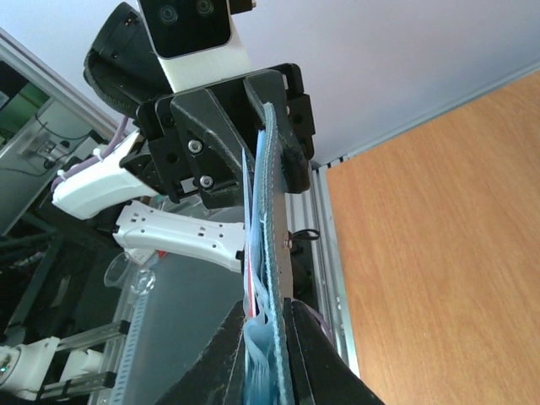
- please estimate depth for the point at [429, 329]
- The camera sees the point at [429, 329] at a depth of 16.6 inches.
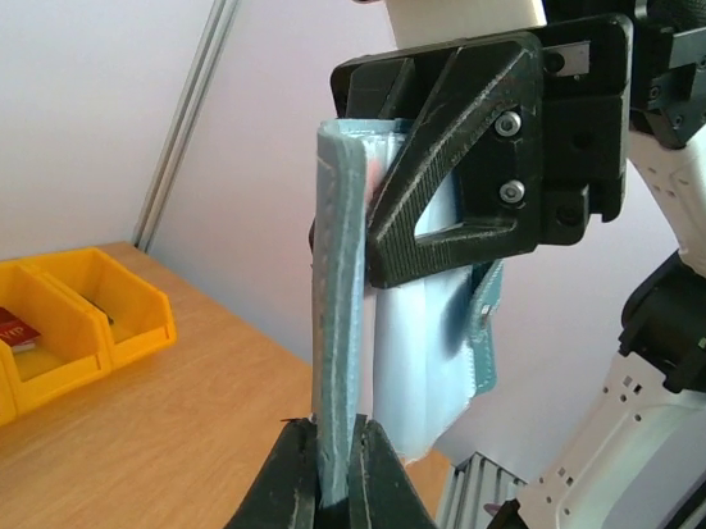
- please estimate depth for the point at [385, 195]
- The camera sees the point at [385, 195] at a depth of 4.8 inches.
